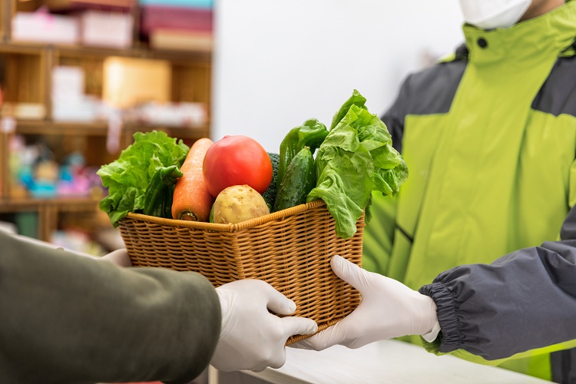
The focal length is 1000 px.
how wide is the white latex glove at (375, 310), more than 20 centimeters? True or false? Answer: False.
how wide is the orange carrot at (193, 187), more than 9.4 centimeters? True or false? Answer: False.
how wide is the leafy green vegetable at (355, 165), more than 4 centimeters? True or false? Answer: True.
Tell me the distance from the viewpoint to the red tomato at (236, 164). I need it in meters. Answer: Approximately 1.161 meters.
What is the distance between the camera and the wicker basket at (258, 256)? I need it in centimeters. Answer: I'd estimate 113.9 centimeters.
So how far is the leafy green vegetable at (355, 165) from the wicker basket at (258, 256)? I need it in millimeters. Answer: Around 157 millimeters, point to point.
